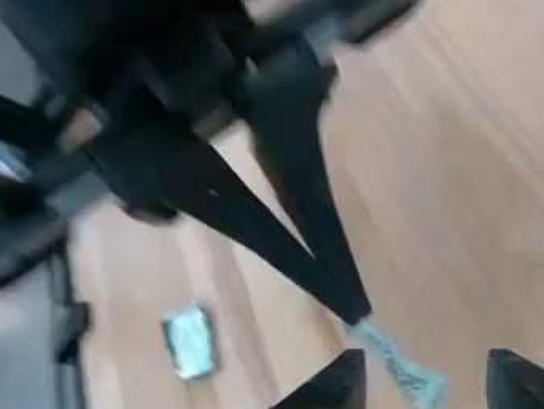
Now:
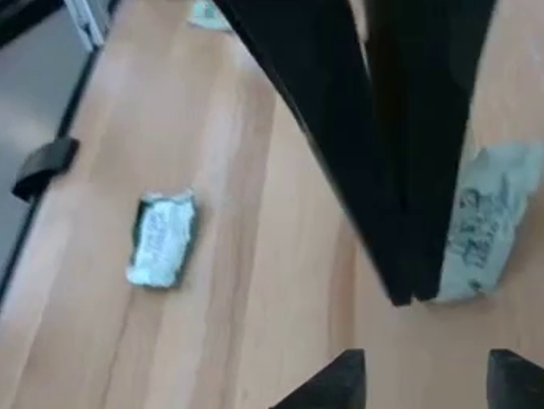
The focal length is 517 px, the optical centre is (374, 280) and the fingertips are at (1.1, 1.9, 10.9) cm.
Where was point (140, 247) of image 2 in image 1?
[178, 353]
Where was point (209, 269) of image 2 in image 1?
[233, 347]
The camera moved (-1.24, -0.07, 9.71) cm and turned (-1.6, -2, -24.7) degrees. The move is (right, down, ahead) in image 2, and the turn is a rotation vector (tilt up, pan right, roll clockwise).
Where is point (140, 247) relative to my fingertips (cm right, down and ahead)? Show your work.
Match in image 1: (178, 353)
Lens distortion: small
Corrected for the turn = (178, 353) rotated by (1.6, 2, 24.7) degrees = (189, 255)
Parallax in x = 189 - 140 = 49 px
Pixels from centre = 189 - 374 = -185 px
Depth = (focal length * move right - pixels from centre * move ahead) / parallax = (517 * (-1.24) - (-185) * 9.71) / 49 = (-641.08 - (-1796.35)) / 49 = 1155.27 / 49 = 23.6 cm
Right of the camera = (x - centre x) * depth / focal length = (140 - 374) * 23.6 / 517 = -10.7 cm
Down from the camera = (y - centre y) * depth / focal length = (247 - 280) * 23.6 / 517 = -1.5 cm
Offset = (right, down, depth) - fingertips = (-10.7, -1.5, 23.6) - (1.1, 1.9, 10.9) = (-11.8, -3.4, 12.7) cm
If I closed now, would that point be between the fingertips? no
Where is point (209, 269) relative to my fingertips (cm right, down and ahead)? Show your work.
Match in image 1: (233, 347)
Lens distortion: small
Corrected for the turn = (233, 347) rotated by (1.6, 2, 24.7) degrees = (240, 272)
Parallax in x = 240 - 209 = 31 px
Pixels from centre = 240 - 374 = -134 px
Depth = (focal length * move right - pixels from centre * move ahead) / parallax = (517 * (-1.24) - (-134) * 9.71) / 31 = (-641.08 - (-1301.14)) / 31 = 660.06 / 31 = 21.3 cm
Right of the camera = (x - centre x) * depth / focal length = (209 - 374) * 21.3 / 517 = -6.8 cm
Down from the camera = (y - centre y) * depth / focal length = (269 - 280) * 21.3 / 517 = -0.5 cm
Offset = (right, down, depth) - fingertips = (-6.8, -0.5, 21.3) - (1.1, 1.9, 10.9) = (-7.9, -2.4, 10.4) cm
If I closed now, would that point be between the fingertips? no
